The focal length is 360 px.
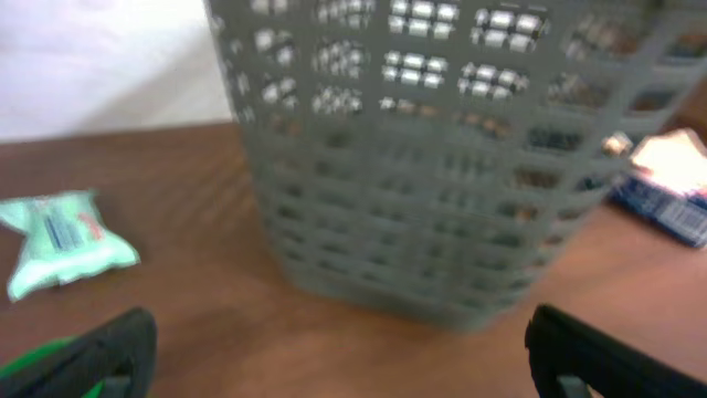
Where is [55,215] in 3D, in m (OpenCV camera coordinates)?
(-0.275, 0.014, 0.327)

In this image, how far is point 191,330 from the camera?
0.282 metres

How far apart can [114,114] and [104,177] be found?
5.44 inches

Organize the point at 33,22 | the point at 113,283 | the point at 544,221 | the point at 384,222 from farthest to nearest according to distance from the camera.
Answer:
the point at 33,22, the point at 113,283, the point at 384,222, the point at 544,221

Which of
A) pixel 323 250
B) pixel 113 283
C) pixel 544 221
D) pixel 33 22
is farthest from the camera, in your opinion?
pixel 33 22

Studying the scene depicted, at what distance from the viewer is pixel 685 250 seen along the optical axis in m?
0.411

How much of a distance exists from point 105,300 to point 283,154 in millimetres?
216

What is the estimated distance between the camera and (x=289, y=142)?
207 millimetres

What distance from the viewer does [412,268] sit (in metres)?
0.255

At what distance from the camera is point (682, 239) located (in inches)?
16.60

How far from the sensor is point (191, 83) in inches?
21.40

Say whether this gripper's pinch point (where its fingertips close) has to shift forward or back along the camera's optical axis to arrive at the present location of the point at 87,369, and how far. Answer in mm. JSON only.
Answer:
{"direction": "back", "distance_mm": 25}

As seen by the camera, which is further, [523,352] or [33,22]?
[33,22]

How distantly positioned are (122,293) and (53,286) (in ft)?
0.197

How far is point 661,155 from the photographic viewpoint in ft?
1.619

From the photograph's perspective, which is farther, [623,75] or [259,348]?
[259,348]

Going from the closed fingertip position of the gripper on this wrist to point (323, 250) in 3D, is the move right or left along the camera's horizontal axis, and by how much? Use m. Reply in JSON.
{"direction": "left", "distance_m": 0.022}

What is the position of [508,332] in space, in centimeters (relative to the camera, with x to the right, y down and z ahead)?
(13.1, 11.3, 30.3)

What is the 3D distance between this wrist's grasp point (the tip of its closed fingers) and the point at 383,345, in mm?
208

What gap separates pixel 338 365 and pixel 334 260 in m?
0.078

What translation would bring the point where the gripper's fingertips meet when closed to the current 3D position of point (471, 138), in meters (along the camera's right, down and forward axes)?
(0.058, -0.063, 0.080)

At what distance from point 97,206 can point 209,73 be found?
0.259 meters

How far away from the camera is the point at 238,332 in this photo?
0.932ft

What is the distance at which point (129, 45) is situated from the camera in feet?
1.592

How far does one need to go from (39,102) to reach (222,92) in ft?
0.780

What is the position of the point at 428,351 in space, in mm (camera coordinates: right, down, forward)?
(59, 120, 284)

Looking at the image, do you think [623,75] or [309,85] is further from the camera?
[309,85]
